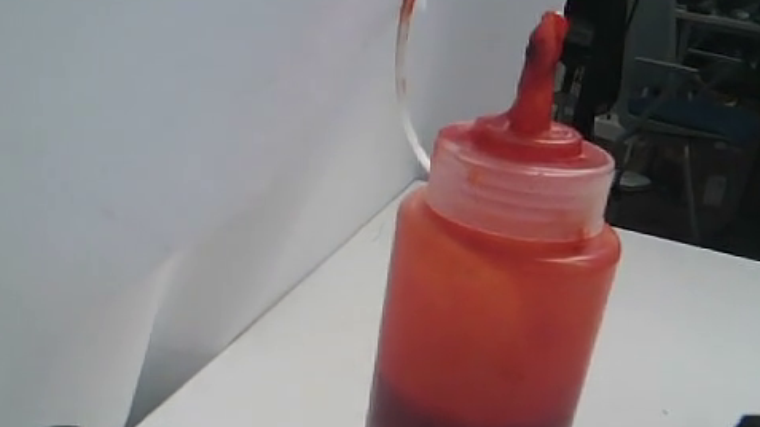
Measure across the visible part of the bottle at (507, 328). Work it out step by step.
Real size ~ 6.5 cm
Opposite edges: (386, 294), (592, 352)
Apparent size = sqrt((592 - 386)**2 + (352 - 294)**2) = 214 px
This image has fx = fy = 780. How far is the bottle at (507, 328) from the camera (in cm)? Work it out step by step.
Depth = focal length * real size / apparent size = 780 * 6.5 / 214 = 23.7 cm
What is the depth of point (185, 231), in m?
0.359
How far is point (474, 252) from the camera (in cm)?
21.8
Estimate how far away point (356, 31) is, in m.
0.457
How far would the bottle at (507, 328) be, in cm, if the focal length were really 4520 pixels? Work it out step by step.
Depth = focal length * real size / apparent size = 4520 * 6.5 / 214 = 137.3 cm
